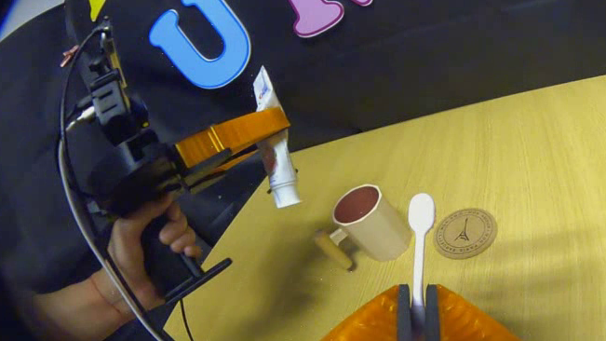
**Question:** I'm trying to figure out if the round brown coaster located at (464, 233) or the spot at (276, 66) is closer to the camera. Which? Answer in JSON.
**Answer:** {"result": "round brown coaster located at (464, 233)"}

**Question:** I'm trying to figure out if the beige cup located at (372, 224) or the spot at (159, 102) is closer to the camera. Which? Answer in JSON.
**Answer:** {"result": "beige cup located at (372, 224)"}

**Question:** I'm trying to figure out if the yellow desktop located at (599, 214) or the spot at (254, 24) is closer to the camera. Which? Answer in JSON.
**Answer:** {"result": "yellow desktop located at (599, 214)"}

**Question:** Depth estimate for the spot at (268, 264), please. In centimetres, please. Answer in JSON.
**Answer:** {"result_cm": 56.8}

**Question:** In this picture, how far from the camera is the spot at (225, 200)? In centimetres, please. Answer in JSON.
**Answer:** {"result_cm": 112.5}

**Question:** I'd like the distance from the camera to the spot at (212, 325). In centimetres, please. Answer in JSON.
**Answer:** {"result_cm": 53.4}

